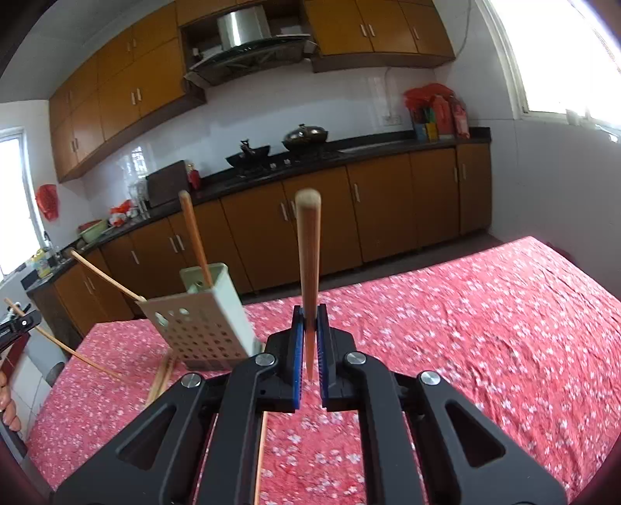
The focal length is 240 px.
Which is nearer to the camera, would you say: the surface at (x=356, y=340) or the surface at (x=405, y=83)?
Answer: Comparing the surface at (x=356, y=340) with the surface at (x=405, y=83), the nearer to the camera is the surface at (x=356, y=340).
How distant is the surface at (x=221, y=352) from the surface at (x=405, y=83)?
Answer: The direct distance between the surface at (x=405, y=83) and the surface at (x=221, y=352) works out to 7.4 feet.
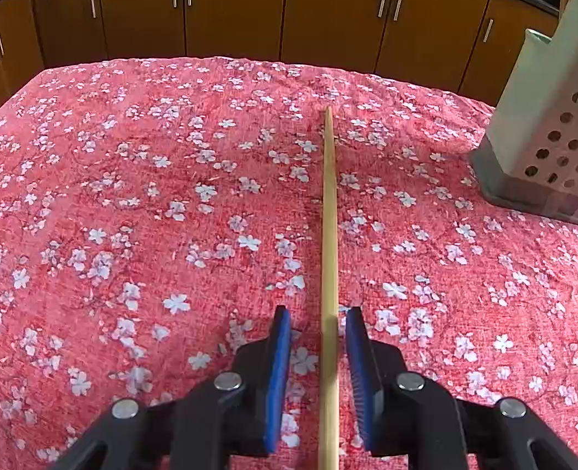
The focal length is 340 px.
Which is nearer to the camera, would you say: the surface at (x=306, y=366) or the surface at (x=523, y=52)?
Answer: Comparing the surface at (x=306, y=366) with the surface at (x=523, y=52), the nearer to the camera is the surface at (x=306, y=366).
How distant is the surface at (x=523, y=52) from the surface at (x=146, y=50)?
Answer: The direct distance between the surface at (x=146, y=50) and the surface at (x=523, y=52) works out to 4.6 feet.
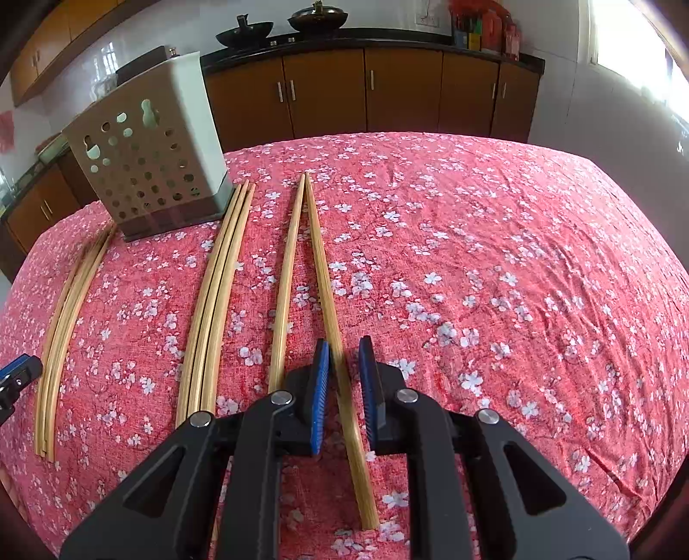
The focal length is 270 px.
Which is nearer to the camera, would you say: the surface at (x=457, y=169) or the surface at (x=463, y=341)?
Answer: Comparing the surface at (x=457, y=169) with the surface at (x=463, y=341), the nearer to the camera is the surface at (x=463, y=341).
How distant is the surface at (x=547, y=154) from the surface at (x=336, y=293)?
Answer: The direct distance between the surface at (x=336, y=293) and the surface at (x=547, y=154) works out to 1.4 feet.
